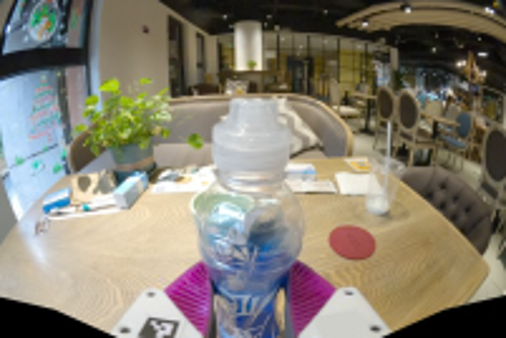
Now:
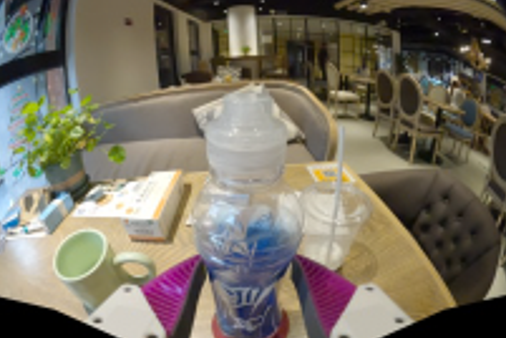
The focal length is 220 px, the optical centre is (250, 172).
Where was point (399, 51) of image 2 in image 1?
[396, 67]
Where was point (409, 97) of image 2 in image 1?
[407, 111]
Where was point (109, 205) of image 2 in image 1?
[192, 183]
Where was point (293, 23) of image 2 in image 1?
[295, 40]
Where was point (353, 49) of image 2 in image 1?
[353, 65]
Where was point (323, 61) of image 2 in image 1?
[325, 77]
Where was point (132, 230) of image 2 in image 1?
hidden
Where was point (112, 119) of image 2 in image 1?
hidden
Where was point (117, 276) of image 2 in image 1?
hidden
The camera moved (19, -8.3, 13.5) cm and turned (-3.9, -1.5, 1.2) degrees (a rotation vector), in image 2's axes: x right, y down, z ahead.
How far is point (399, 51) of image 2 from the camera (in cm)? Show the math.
In image 1: (396, 67)
Lens distortion: too large to triangulate
Estimated depth ≈ 470.1 cm
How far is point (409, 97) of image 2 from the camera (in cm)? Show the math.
In image 1: (407, 111)
Lens distortion: too large to triangulate
Estimated depth ≈ 181.0 cm
